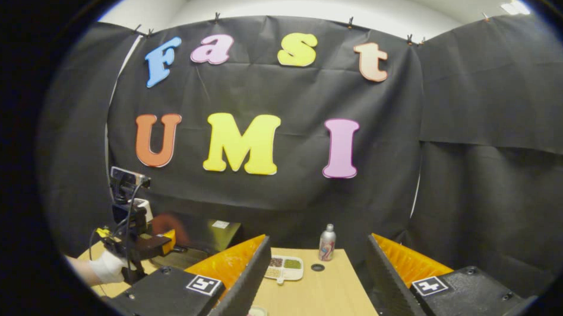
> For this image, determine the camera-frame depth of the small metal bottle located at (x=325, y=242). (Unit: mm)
668
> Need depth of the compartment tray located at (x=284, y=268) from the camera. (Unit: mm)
616
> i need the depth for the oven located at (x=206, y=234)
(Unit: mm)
541
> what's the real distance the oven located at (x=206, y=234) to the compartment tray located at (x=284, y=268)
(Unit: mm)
327
